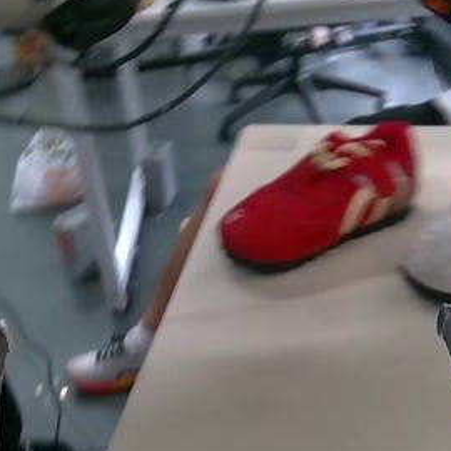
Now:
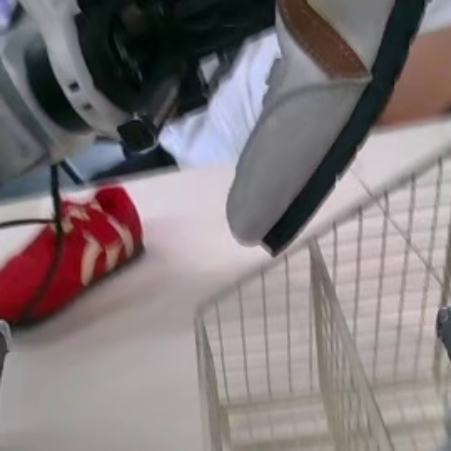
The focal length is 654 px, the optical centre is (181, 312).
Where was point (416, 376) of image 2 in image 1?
out of view
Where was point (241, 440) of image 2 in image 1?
out of view
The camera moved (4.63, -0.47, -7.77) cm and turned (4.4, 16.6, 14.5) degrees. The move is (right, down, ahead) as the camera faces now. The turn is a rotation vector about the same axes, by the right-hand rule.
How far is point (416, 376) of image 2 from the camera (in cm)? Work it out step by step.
Match in image 1: out of view, so can't triangulate
Depth by eye ≈ 42.3 cm
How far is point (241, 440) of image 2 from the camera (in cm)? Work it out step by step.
Match in image 1: out of view, so can't triangulate
Depth by eye ≈ 40.6 cm
